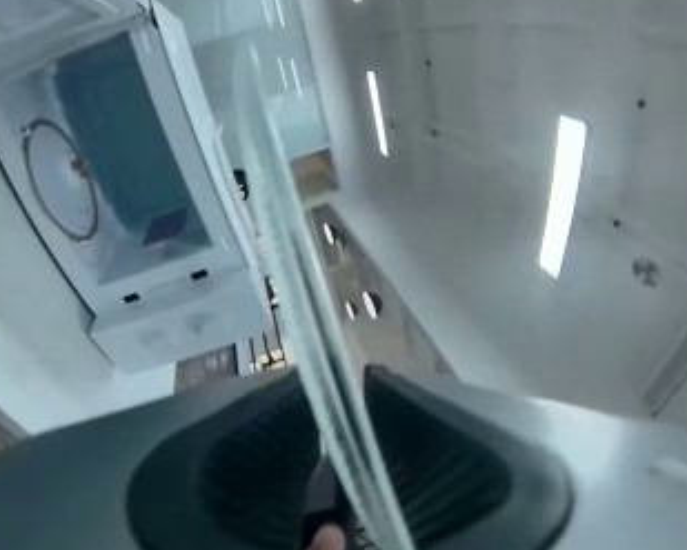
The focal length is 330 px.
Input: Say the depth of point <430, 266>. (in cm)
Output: 410.5 cm.
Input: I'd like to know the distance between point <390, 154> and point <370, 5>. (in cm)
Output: 235.4 cm.
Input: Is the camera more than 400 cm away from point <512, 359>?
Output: No.
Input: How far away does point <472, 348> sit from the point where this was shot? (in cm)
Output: 320.2 cm.
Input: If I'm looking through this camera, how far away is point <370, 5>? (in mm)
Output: 3709 mm.
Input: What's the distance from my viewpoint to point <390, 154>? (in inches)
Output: 206.3 in.
